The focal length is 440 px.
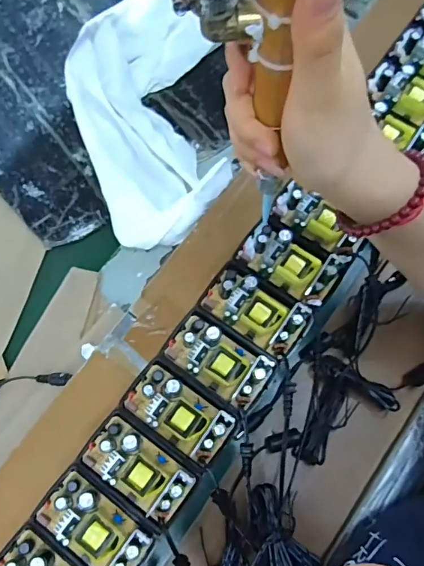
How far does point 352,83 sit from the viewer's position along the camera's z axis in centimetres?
21.7

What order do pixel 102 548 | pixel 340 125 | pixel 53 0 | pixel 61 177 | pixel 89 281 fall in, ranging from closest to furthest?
pixel 340 125 → pixel 102 548 → pixel 89 281 → pixel 61 177 → pixel 53 0

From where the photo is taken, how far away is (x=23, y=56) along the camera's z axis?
48.8cm

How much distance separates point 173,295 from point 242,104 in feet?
0.513

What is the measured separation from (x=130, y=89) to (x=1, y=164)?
0.488ft

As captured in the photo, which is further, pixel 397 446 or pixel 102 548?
pixel 397 446

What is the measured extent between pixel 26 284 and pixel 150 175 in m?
0.156

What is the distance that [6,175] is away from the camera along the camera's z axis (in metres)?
0.440

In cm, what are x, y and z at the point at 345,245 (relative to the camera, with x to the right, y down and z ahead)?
(10.5, -2.7, 36.3)

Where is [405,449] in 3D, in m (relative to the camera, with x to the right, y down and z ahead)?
(0.158, 0.138, 0.354)

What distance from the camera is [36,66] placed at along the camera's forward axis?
48.6 centimetres

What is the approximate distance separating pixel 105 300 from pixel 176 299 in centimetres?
8.6

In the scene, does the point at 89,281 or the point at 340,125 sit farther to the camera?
the point at 89,281

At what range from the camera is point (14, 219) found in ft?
1.398

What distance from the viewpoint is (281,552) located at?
295mm

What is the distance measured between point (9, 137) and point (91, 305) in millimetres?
202

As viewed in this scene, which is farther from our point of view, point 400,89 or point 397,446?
point 400,89

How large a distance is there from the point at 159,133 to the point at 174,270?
0.133m

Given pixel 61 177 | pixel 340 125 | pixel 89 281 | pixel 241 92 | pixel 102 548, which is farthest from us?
pixel 61 177

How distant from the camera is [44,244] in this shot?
16.55 inches

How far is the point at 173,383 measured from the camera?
308mm

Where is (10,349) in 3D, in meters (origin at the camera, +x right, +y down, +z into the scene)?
(-0.183, 0.061, 0.381)

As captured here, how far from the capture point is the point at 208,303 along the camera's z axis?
34.2cm
